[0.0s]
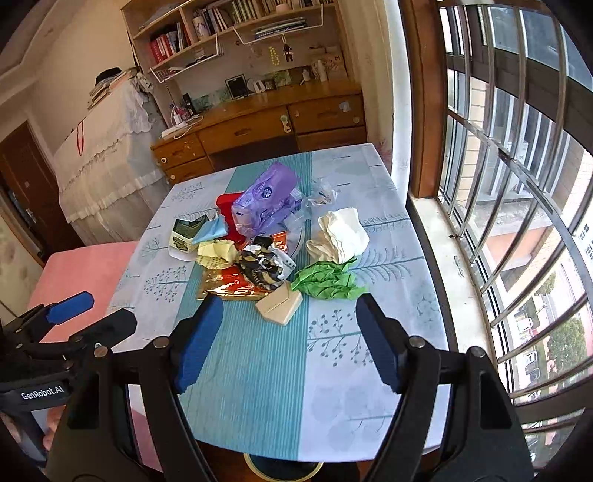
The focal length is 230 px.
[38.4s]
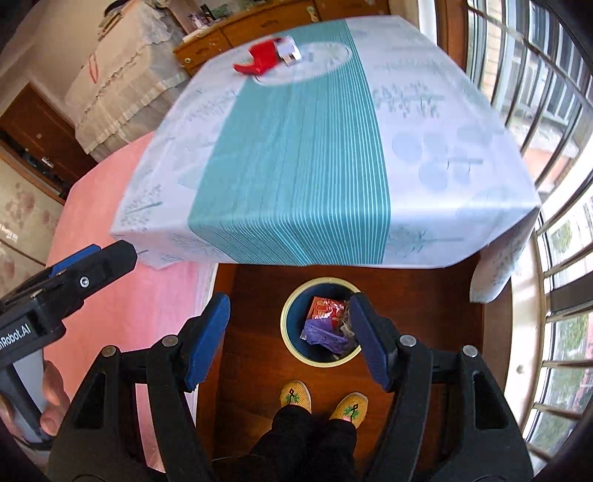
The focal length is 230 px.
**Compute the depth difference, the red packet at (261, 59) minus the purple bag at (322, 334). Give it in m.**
Approximately -0.257 meters.

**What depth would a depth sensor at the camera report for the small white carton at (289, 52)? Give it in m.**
Approximately 0.357 meters.

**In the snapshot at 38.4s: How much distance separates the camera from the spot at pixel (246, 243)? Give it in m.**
Approximately 0.293 meters.

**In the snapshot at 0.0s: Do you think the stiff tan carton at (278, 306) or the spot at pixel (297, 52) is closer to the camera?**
The stiff tan carton at (278, 306).

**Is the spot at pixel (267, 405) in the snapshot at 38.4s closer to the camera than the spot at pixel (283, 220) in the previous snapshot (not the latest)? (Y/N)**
N.

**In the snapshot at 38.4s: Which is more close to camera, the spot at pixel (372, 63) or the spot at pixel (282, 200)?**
The spot at pixel (282, 200).

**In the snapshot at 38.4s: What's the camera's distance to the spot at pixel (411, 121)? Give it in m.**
Approximately 0.243 meters.

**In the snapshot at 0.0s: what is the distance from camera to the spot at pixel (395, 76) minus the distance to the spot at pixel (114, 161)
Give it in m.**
Approximately -0.662 meters.

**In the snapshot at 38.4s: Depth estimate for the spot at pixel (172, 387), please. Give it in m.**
Approximately 0.062 meters.

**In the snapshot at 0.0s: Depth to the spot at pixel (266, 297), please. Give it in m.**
Approximately 0.322 meters.

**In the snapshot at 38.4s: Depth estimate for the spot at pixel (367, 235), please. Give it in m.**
Approximately 0.236 meters.

